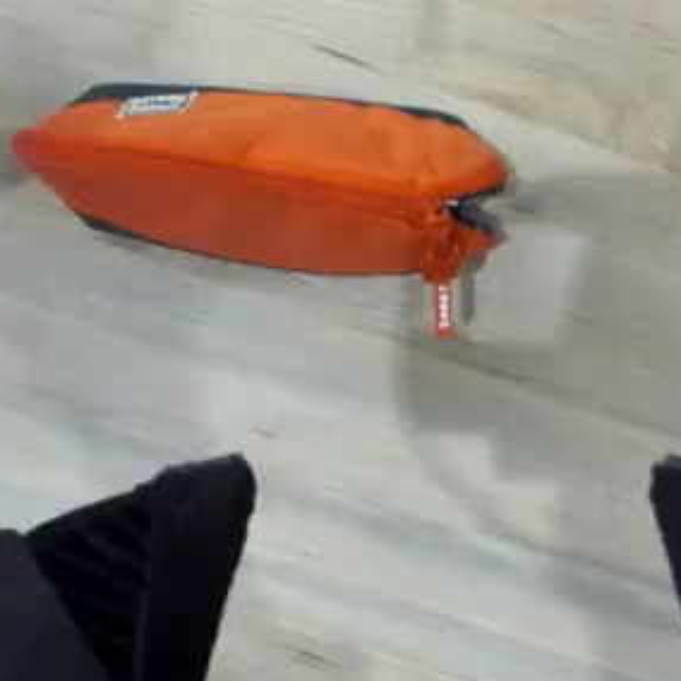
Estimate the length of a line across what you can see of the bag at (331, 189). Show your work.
Real size ~ 21.7 cm
Edge pixels: (65, 105), (499, 243)
Size in the image = sqrt((499 - 65)**2 + (243 - 105)**2) = 455 px
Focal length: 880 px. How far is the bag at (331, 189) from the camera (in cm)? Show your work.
Distance from the camera = focal length * real size / size in the image = 880 * 21.7 / 455 = 42.0 cm
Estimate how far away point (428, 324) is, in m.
0.491
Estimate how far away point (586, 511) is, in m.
0.509
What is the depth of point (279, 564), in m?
0.523
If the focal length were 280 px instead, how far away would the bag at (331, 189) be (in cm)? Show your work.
Distance from the camera = focal length * real size / size in the image = 280 * 21.7 / 455 = 13.4 cm
